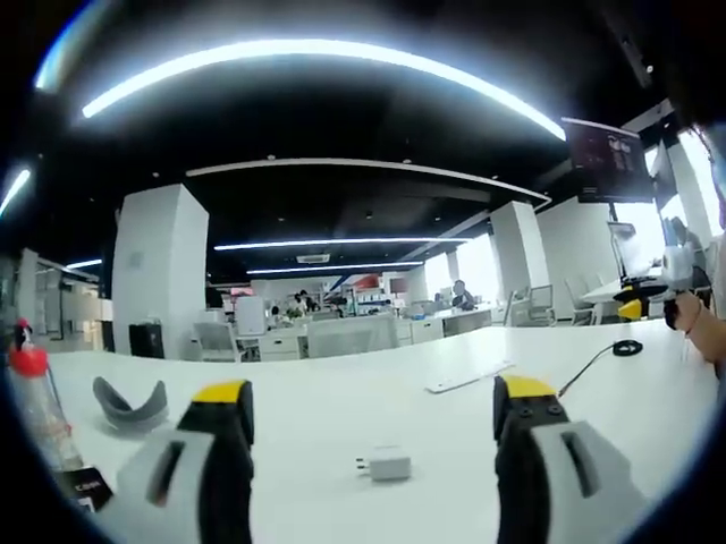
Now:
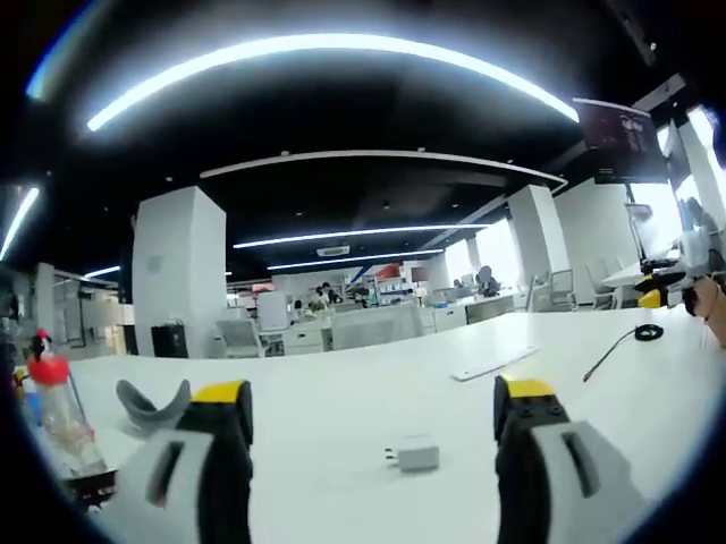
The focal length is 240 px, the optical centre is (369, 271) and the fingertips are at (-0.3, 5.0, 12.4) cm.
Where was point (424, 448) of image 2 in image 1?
[396, 459]
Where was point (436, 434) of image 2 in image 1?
[408, 445]
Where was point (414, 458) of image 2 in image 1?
[386, 468]
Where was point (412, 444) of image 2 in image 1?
[383, 455]
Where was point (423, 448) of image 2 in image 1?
[395, 458]
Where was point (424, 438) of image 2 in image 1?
[395, 449]
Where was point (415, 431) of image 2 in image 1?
[387, 442]
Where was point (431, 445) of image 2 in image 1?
[402, 457]
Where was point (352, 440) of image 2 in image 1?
[324, 448]
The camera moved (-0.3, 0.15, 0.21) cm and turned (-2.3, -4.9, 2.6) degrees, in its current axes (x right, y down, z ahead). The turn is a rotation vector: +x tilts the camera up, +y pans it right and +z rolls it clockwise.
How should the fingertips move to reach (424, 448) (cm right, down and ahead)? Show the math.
In image 1: (396, 459)
Lens distortion: too large to triangulate
Estimated depth ≈ 20.6 cm
Right of the camera ≈ 6.1 cm
Down from the camera ≈ 19.5 cm
Offset = (right, down, depth) - fingertips = (6.1, 19.5, 20.6) - (-0.3, 5.0, 12.4) = (6.4, 14.5, 8.2) cm
Between the fingers? no
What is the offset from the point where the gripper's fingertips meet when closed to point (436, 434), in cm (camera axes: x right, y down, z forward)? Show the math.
In image 1: (408, 445)
Lens distortion: too large to triangulate
Estimated depth ≈ 27.4 cm
Right of the camera ≈ 9.6 cm
Down from the camera ≈ 23.3 cm
Offset = (right, down, depth) - fingertips = (9.6, 23.3, 27.4) - (-0.3, 5.0, 12.4) = (9.9, 18.3, 15.0) cm
Between the fingers? no
